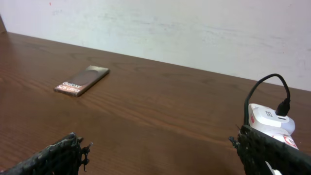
Does the socket at (x=270, y=119) lie closer than 70 centimeters to the tips of the claw?
(A) Yes (B) No

A

How much approach distance remains between the fingertips and the black plug at (x=283, y=108)?
(A) 12.2 centimeters (B) 8.3 centimeters (C) 17.9 centimeters (D) 26.4 centimeters

C

left or right for the black plug at (x=283, y=108)
(A) left (B) right

B

